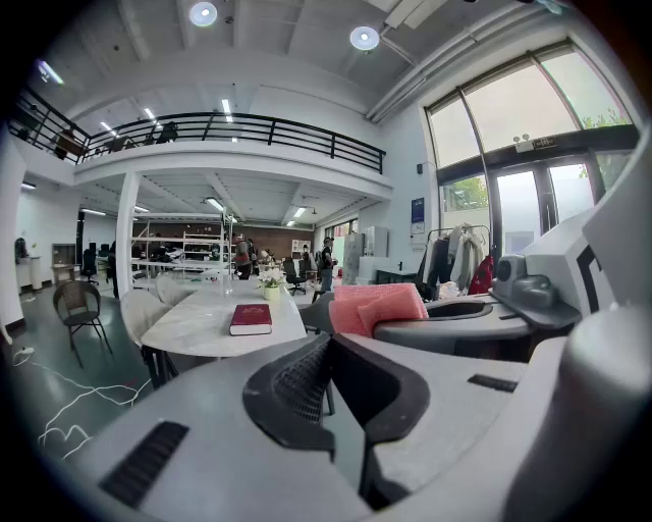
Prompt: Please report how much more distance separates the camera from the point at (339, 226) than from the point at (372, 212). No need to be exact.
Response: 1.4 meters

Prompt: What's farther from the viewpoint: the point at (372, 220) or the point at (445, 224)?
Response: the point at (372, 220)

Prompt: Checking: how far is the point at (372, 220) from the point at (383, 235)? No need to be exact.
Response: 0.7 meters

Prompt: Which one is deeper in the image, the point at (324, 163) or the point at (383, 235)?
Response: the point at (383, 235)

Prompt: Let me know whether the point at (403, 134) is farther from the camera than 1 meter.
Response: yes

